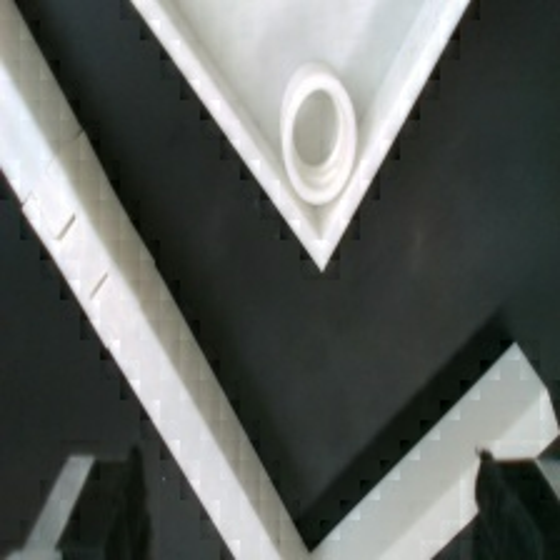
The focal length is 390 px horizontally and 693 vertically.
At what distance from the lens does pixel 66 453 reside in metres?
0.24

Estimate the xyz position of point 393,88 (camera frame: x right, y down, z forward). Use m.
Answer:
(0.049, -0.047, 0.175)

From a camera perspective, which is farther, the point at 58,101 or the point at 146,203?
the point at 146,203

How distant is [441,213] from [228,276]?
0.12 meters

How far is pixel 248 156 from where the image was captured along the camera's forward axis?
17.0 cm

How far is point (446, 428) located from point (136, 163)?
0.640ft

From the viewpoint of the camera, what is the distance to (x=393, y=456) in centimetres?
25.3

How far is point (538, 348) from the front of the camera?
0.789 ft

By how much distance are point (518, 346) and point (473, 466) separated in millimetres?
53

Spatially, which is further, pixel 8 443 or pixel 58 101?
pixel 8 443

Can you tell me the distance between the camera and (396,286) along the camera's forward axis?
0.737 ft

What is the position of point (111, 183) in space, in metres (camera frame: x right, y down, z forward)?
(-0.088, -0.026, 0.203)

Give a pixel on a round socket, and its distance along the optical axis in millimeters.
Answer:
[318, 126], 196 millimeters

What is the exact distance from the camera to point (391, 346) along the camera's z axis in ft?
0.77

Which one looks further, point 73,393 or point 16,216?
point 73,393

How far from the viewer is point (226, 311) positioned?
22.2 cm

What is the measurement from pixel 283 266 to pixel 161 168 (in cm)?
7.0

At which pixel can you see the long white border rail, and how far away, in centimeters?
(126, 326), 19.0 centimeters

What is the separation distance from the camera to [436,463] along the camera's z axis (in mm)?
232
